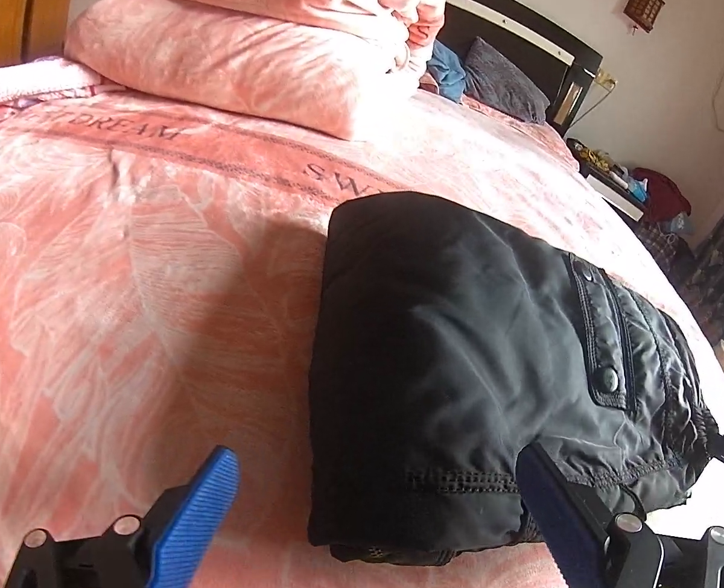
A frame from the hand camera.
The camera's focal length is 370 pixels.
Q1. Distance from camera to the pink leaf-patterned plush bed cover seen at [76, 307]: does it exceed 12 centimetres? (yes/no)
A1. Yes

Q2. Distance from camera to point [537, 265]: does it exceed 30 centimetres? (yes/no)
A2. No

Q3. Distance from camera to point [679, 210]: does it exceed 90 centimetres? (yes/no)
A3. Yes

